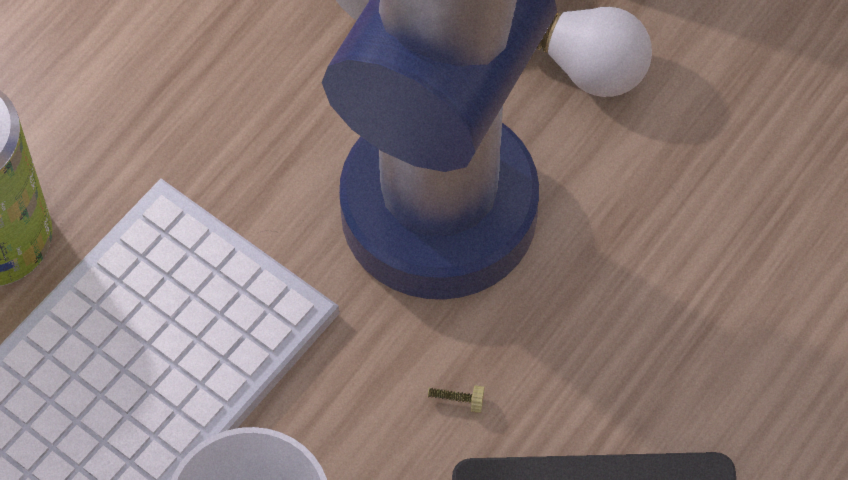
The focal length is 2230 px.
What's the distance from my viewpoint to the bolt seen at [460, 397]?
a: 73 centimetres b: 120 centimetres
b
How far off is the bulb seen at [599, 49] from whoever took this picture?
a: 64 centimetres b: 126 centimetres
b
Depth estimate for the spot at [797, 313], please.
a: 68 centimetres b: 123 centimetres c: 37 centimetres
b
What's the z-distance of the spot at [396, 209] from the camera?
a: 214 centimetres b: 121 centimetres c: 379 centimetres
b
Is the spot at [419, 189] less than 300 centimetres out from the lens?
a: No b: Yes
b
